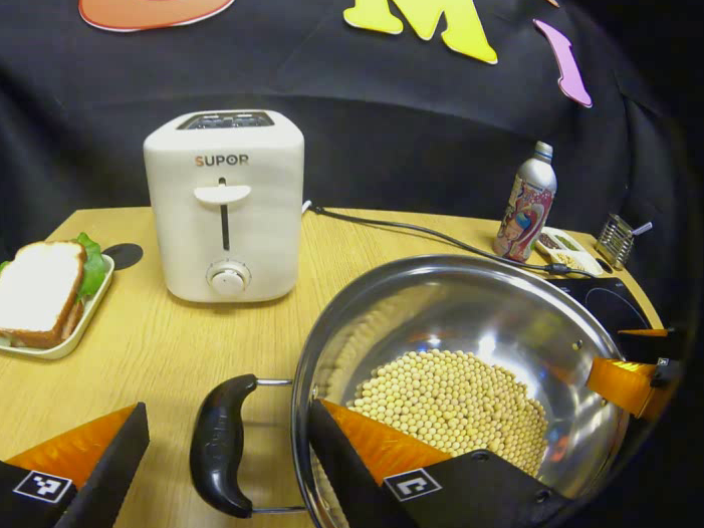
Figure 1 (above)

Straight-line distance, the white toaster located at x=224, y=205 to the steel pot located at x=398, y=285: 134 millimetres.
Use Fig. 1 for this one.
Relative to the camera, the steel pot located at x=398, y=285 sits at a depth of 223 millimetres.
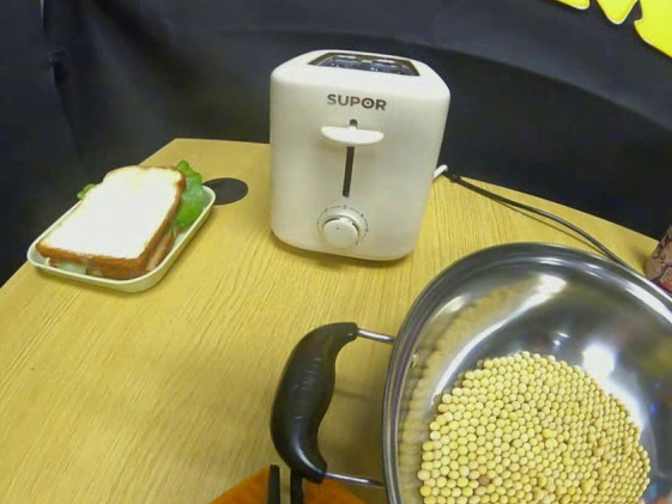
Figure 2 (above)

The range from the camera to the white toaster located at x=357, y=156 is 239 millimetres.
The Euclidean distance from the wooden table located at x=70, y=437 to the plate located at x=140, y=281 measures 129 millimetres.
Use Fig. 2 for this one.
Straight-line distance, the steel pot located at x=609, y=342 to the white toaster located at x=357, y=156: 233 millimetres.
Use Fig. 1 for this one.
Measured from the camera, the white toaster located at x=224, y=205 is 199 millimetres away.
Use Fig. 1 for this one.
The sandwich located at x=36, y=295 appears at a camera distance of 157 millimetres.
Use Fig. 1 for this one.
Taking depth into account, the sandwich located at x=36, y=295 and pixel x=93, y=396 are 108 millimetres apart.
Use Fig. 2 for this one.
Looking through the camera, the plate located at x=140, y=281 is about 240 millimetres away.
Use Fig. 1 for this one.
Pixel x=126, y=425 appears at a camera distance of 90 millimetres.
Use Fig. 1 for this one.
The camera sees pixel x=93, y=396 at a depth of 144 millimetres.
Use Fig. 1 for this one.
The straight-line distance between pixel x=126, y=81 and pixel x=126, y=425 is 518 millimetres.
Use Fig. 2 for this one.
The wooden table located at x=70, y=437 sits 152 millimetres from the camera.
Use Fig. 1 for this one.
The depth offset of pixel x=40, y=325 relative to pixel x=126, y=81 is -183 millimetres.
